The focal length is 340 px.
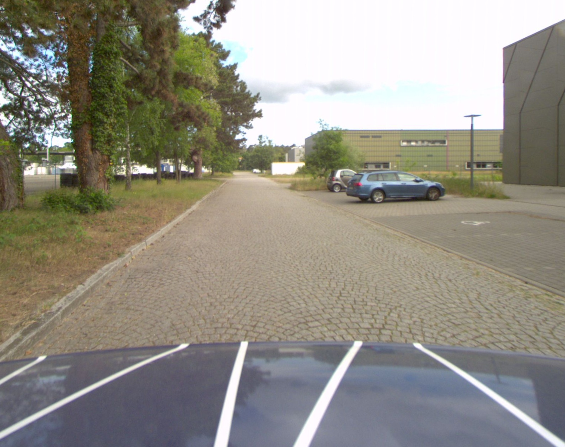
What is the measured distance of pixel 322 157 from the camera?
26799 millimetres

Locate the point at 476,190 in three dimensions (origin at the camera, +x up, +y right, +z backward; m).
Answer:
(1.80, 9.85, -18.51)

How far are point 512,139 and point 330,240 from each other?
77.4 ft

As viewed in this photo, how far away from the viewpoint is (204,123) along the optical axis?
1301cm

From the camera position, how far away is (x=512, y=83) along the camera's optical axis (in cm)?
2451

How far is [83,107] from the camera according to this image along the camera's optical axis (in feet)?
27.9

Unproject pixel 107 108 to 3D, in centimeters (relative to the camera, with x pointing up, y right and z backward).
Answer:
(323, -500, -872)

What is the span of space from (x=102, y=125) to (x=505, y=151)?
27291 millimetres

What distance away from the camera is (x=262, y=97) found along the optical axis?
34788mm

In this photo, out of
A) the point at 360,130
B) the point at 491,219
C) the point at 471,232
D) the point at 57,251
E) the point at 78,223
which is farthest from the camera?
the point at 360,130

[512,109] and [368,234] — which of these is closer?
[368,234]

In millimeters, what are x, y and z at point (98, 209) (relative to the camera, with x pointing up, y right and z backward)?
(350, -5036, -8724)

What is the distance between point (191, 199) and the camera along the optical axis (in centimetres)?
1557

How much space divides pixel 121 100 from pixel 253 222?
5469 mm

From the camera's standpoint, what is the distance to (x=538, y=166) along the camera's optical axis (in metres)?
23.3

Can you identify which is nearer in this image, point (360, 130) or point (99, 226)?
point (99, 226)

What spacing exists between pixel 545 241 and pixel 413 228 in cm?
292

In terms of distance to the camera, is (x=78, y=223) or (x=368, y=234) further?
(x=368, y=234)

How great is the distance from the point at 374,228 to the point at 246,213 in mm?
4444

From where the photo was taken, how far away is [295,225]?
1018 cm

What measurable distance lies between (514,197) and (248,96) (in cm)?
2074

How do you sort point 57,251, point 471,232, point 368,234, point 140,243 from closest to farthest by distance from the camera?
point 57,251 → point 140,243 → point 368,234 → point 471,232

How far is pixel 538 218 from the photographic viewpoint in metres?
12.0
